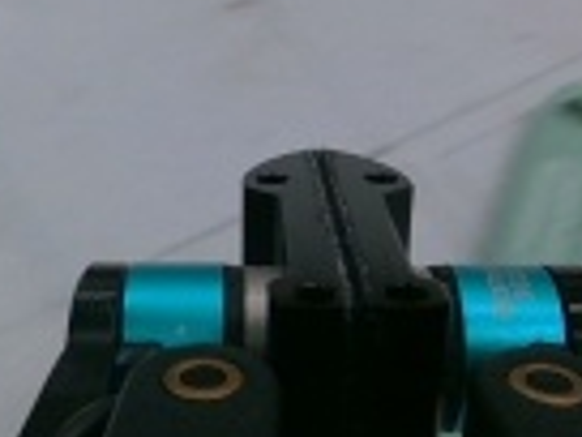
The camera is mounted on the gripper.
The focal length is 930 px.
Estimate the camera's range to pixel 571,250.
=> Approx. 15.9 cm.
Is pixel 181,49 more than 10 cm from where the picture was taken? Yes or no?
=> Yes.
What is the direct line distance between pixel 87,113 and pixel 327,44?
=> Approx. 4.9 cm.
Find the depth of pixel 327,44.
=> Approx. 18.6 cm.
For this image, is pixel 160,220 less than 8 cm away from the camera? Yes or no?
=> No.
